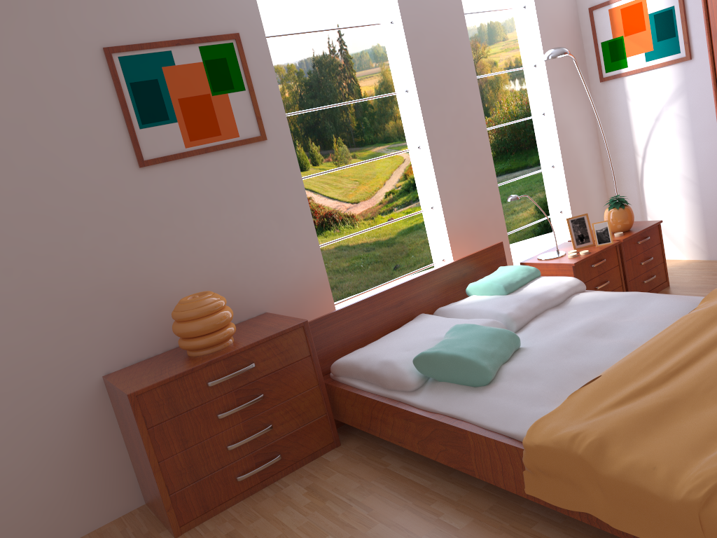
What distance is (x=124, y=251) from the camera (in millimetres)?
2706

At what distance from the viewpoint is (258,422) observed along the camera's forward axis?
2.64 metres

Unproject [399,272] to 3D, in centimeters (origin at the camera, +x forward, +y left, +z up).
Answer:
(606, -40, -3)

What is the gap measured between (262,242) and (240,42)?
0.97 m

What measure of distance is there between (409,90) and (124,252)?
75.0 inches

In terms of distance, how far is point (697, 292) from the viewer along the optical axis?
3.69m

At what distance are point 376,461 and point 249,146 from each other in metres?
1.59

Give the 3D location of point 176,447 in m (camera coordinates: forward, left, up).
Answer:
(2.45, 0.72, -0.70)

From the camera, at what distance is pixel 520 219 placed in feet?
21.0

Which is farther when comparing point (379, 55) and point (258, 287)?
point (379, 55)

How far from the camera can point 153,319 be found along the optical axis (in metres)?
2.78

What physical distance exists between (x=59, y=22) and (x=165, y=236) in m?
0.97

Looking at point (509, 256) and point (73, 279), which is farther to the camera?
point (509, 256)

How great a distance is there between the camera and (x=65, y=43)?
255 centimetres

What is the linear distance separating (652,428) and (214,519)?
5.57ft

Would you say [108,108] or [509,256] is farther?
[509,256]

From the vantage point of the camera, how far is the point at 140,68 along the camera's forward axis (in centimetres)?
272

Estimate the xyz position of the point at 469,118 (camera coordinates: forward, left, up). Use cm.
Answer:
(386, -69, 93)

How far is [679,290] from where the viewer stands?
3.80 metres

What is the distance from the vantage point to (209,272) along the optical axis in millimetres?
2929

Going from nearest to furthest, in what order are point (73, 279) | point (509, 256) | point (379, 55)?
point (73, 279) → point (509, 256) → point (379, 55)

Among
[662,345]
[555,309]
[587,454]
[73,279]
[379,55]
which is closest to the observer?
[587,454]

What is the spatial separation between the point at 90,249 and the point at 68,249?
0.29 ft
